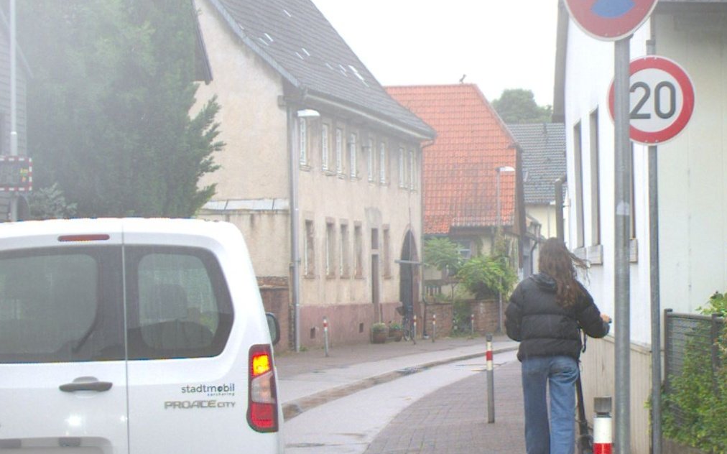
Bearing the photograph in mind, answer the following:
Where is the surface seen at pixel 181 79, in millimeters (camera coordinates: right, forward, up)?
(-3344, 45180, 2685)

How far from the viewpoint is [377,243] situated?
244 feet

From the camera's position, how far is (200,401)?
1120 centimetres

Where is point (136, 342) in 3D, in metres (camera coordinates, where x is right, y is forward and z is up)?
(-1.04, 11.24, -0.52)

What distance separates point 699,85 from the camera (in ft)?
53.6

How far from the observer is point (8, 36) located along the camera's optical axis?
130 feet

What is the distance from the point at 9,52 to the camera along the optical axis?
39.6m

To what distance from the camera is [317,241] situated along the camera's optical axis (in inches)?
2559

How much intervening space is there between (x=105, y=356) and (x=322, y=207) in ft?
181

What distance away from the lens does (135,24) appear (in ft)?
143

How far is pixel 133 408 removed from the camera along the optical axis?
1114cm

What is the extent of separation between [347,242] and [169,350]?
191 ft

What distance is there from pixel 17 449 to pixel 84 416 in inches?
13.6

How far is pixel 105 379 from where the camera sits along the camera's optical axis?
1114 centimetres

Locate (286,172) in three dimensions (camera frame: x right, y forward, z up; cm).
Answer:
(-206, 6533, 145)

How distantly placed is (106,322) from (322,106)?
180 ft
